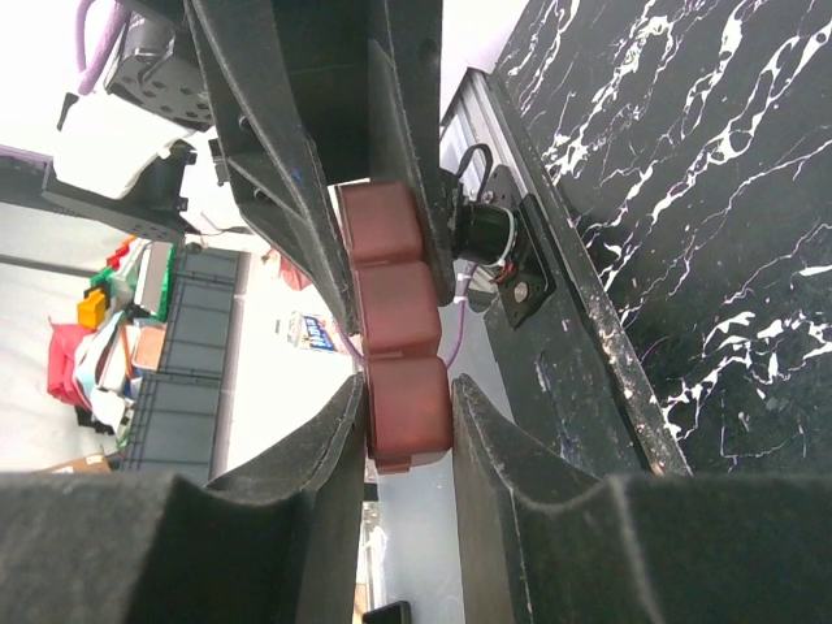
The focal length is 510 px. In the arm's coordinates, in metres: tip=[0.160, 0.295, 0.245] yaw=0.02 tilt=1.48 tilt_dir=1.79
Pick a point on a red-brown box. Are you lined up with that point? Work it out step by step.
Red-brown box: pixel (397, 306)
Going straight down, the gripper lands: right of the picture
Offset right in the picture: about 0.014 m, after correcting for the viewing angle (in raw pixels, the point is left of the landing spot)
Offset up in the picture: about 0.016 m
Picture right, in the arm's axes = (cos(yaw), sin(yaw)) = (cos(0.02), sin(0.02)) = (1.000, 0.020)
Picture up, in the arm's axes = (-sin(yaw), cos(yaw)) = (-0.020, 1.000)
Move = offset right * picture right + offset up * picture up = 0.014 * (1.000, 0.020) + 0.016 * (-0.020, 1.000) = (0.014, 0.016) m
New position = tip + move = (0.160, 0.295) + (0.014, 0.016) = (0.174, 0.311) m
Distance to move = sqrt(0.014^2 + 0.016^2) = 0.021 m
Lined up (within 0.02 m)? 0.021 >= 0.02, so no
